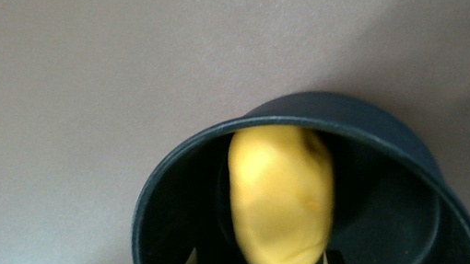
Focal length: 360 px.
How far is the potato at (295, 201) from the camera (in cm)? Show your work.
Real size ≈ 5.1 cm
Endpoints: (230, 205), (334, 199)
Size in pixels = √((334 - 230)² + (205 - 199)²) = 104 px
Depth = focal length · real size / size in pixels = 360 · 5.1 / 104 = 17.7 cm
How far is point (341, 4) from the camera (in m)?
0.20
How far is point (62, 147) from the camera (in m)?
0.29
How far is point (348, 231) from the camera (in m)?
0.23
